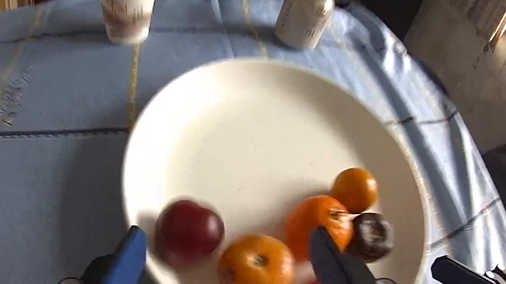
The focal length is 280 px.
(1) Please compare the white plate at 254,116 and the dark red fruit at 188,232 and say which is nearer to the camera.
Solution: the dark red fruit
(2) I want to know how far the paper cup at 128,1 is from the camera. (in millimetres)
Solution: roughly 244 mm
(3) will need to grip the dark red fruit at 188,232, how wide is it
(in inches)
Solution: roughly 1.6 in
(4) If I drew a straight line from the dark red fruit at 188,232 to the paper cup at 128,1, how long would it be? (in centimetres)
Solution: roughly 24.3 cm
